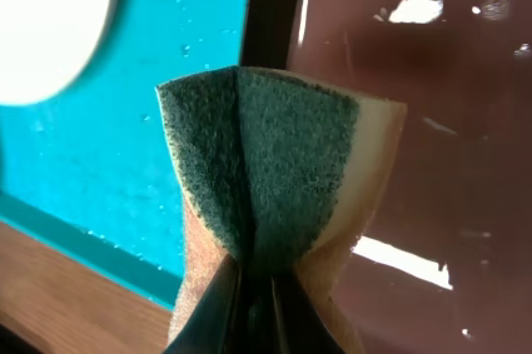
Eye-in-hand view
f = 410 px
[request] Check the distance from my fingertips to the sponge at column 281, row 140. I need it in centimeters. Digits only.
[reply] 3.3
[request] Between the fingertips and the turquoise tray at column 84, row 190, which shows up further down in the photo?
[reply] the fingertips
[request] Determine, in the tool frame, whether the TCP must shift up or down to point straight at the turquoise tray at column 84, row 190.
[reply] down
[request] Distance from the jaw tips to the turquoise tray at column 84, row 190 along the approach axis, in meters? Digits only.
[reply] 0.176
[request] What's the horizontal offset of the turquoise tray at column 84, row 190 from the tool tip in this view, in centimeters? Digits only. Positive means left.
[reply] 12.4
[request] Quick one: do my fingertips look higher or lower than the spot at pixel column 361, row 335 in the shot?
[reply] higher
